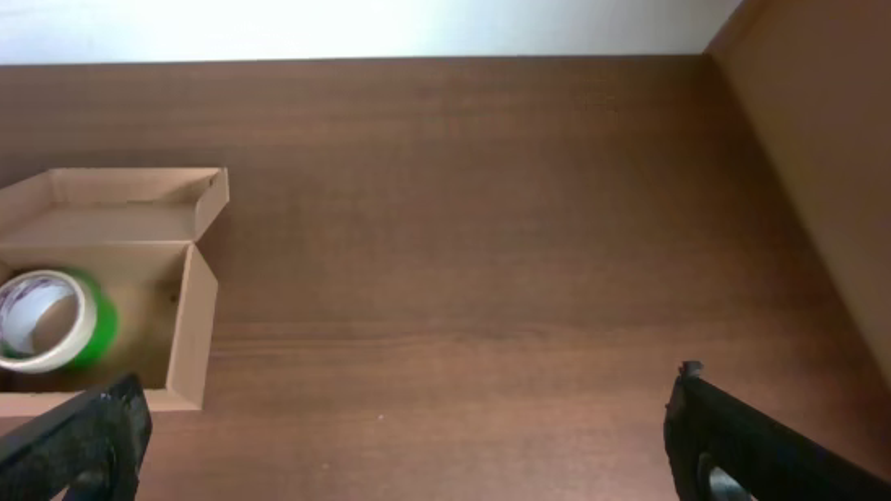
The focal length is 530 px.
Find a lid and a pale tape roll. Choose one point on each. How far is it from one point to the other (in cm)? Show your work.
Lid: at (78, 205), depth ≈ 59.5 cm
Pale tape roll: at (25, 298), depth ≈ 50.5 cm
Offset across the image ≈ 9.0 cm
Depth offset = 59.5 - 50.5 = 9.0 cm
Total distance = √(offset across the image² + depth offset²) = √(9.0² + 9.0²) = 12.7 cm
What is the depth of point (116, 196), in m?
0.60
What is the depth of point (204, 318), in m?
0.52
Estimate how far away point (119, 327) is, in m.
0.54
